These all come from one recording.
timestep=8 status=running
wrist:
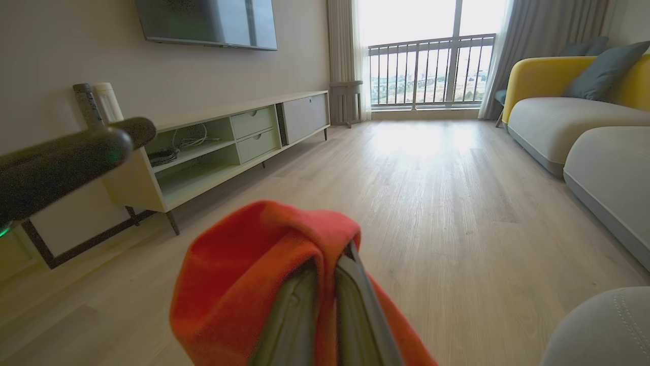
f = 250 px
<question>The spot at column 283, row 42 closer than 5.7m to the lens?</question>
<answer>Yes.</answer>
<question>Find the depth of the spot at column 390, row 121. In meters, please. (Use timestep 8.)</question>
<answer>Approx. 3.453m.</answer>
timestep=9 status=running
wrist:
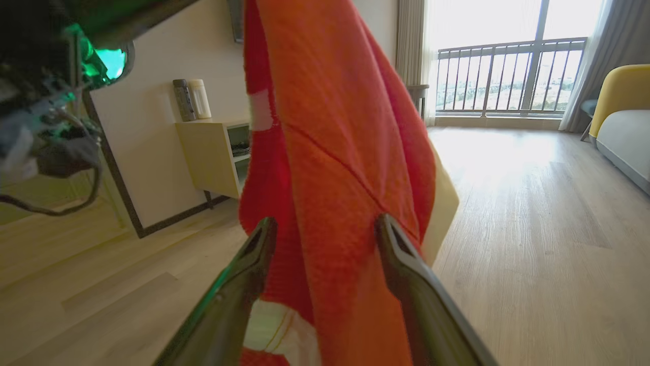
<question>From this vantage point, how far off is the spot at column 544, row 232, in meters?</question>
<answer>Approx. 1.048m.</answer>
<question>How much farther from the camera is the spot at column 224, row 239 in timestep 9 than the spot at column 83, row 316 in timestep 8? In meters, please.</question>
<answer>0.396m.</answer>
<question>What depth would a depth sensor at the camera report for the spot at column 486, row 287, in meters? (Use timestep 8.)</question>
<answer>Approx. 0.782m.</answer>
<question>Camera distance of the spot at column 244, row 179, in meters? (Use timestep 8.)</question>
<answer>Approx. 1.893m.</answer>
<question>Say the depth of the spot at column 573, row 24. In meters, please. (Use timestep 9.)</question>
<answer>Approx. 2.565m.</answer>
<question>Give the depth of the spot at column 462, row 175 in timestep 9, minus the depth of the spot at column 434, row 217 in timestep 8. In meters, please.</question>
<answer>0.544m.</answer>
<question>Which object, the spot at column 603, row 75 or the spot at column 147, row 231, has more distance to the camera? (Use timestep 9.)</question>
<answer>The spot at column 603, row 75.</answer>
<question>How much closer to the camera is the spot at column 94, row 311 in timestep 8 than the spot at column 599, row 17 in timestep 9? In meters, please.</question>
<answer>1.442m.</answer>
